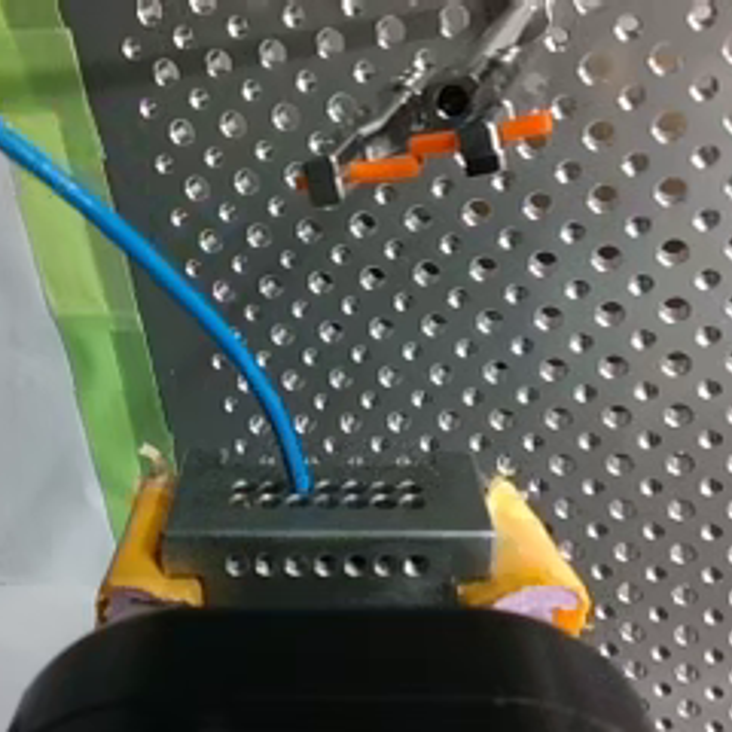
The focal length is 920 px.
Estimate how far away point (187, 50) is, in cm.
31.1
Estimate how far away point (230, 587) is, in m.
0.112
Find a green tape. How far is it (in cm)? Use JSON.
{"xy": [10, 41], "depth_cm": 33.0}
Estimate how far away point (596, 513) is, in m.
0.352
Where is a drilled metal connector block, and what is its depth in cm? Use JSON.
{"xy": [367, 541], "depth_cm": 10.9}
